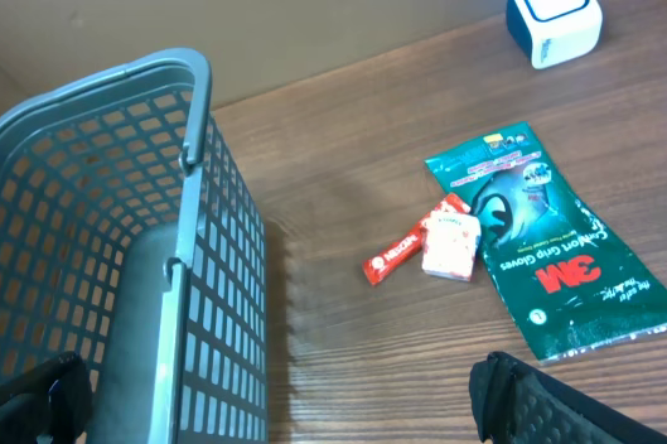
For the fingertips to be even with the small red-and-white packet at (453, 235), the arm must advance 35.5 centimeters.
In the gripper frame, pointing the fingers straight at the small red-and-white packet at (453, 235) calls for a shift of 19.4 centimeters right and 14.4 centimeters down.
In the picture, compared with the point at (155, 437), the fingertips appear higher.
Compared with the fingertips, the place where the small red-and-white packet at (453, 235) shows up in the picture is higher.
